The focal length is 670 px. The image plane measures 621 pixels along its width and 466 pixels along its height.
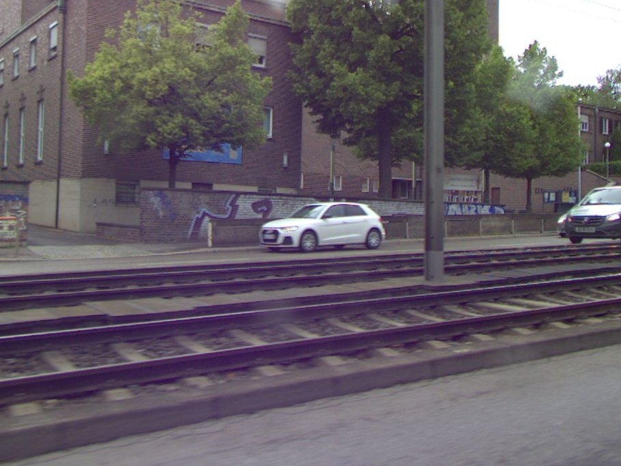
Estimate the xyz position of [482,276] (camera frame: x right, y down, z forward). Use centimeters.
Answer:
(263, 62, 1097)

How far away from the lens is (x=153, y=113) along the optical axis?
2089cm

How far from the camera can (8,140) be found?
109 feet

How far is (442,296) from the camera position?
9431 mm

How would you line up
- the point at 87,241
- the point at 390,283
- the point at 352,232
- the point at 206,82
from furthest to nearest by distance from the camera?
the point at 206,82
the point at 352,232
the point at 87,241
the point at 390,283

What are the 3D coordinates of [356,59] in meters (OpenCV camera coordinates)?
(2.03, -7.55, 30.36)

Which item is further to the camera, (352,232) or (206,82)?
(206,82)

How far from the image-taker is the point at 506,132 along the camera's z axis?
4372 centimetres

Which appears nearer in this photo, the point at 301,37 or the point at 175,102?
the point at 175,102

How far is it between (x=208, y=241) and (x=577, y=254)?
1023 cm

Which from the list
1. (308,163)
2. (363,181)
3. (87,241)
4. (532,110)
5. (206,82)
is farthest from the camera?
(363,181)

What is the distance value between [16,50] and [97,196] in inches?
510

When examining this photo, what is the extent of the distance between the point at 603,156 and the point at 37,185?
54.4m

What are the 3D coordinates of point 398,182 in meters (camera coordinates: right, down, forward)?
(8.42, -4.82, 67.28)

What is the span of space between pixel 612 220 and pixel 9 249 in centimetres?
1837

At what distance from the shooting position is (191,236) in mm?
21794

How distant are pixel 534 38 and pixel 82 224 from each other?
116 feet

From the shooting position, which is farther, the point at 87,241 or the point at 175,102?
the point at 175,102

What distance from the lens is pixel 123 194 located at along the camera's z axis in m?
26.8

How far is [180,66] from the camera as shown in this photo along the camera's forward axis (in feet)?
66.5

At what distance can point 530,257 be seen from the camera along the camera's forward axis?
14.0m

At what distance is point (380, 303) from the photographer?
28.6 feet

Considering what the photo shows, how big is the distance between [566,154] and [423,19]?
3899 centimetres
